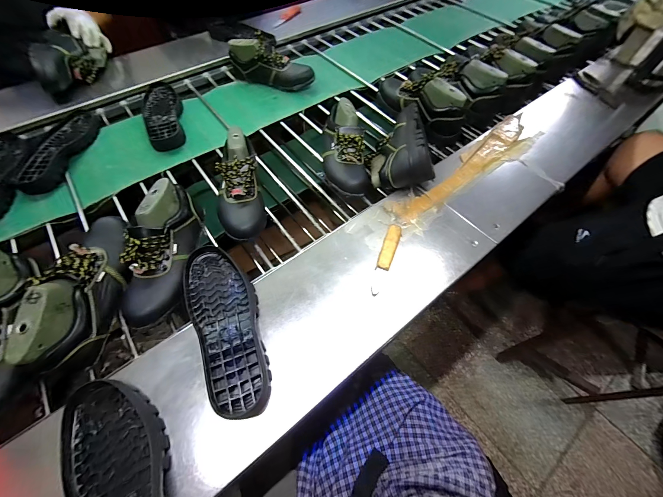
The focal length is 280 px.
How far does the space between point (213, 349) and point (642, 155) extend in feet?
3.879

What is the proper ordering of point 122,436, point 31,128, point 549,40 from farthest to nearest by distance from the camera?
point 549,40, point 31,128, point 122,436

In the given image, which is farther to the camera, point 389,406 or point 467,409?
point 467,409

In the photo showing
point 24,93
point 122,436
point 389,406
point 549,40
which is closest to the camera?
point 122,436

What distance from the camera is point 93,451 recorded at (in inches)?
14.90

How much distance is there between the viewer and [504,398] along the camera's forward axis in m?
1.081

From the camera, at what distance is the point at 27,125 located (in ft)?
2.599

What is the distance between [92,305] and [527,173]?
3.165 feet

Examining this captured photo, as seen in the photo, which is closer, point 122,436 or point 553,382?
point 122,436

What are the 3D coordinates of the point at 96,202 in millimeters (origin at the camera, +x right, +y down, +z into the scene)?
(-560, -109, 662)

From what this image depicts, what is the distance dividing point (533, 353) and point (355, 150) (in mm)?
964

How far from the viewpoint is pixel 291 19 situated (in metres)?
1.168

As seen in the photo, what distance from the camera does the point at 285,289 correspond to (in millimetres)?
523

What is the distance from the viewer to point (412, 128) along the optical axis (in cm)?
64.6

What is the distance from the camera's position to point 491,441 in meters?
1.002

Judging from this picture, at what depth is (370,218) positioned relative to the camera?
0.618 meters

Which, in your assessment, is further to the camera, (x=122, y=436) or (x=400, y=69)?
(x=400, y=69)

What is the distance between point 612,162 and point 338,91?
898 mm

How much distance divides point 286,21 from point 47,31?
0.808m

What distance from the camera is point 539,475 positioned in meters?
0.958

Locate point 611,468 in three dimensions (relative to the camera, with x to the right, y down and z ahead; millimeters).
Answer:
(984, 776, 980)

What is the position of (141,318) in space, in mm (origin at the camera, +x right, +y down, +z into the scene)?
(-321, 118, 469)

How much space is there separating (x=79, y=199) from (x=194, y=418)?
1.983 feet
